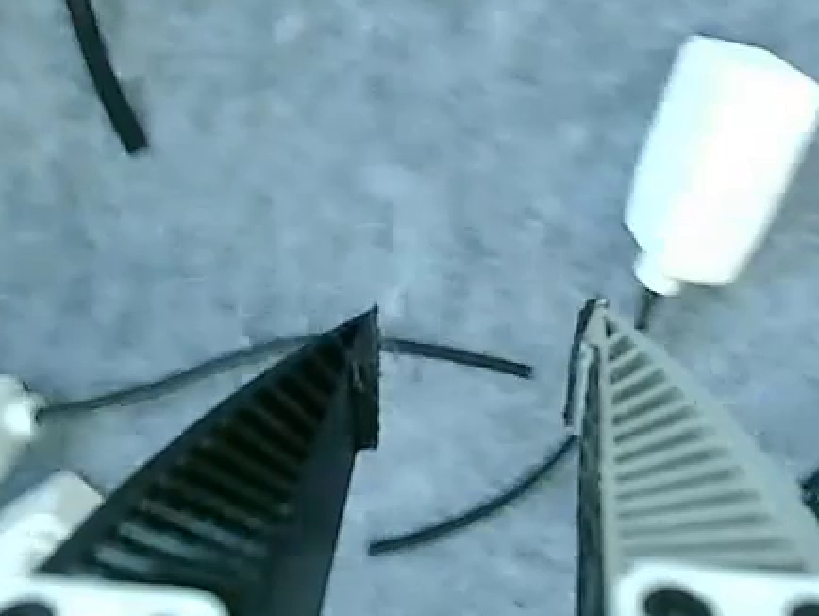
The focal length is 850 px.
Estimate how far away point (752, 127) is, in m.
0.171
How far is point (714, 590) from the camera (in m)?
0.075
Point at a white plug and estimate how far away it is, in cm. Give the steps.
Pixel: (721, 176)
Edges: (647, 139), (780, 205)
Size in the image = √((780 − 647)² + (205 − 139)²) = 148 px
Actual size ≈ 3.2 cm
Depth = focal length × actual size ÷ size in the image = 850 × 3.2 ÷ 148 = 18.4 cm
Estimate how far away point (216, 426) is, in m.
0.101
